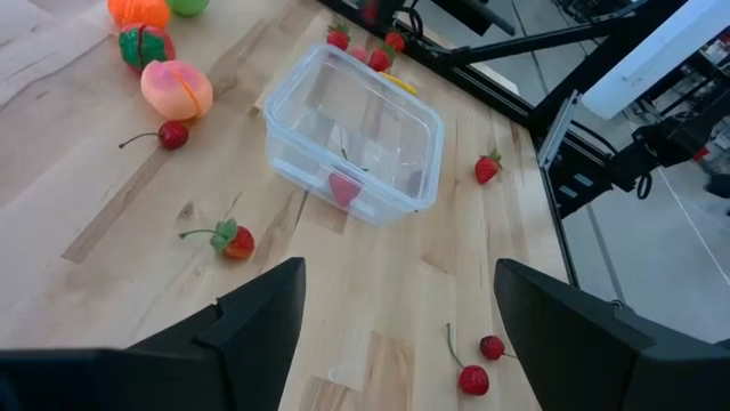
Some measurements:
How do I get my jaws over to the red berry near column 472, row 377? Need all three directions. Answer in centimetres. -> 7.7 to the right, 18.3 down, 14.6 forward
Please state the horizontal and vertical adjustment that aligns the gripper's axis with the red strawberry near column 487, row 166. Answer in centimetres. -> 15.4 to the right, 6.3 down
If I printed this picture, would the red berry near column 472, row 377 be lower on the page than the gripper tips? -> yes
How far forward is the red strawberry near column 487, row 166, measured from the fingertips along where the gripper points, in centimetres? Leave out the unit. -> 40.6
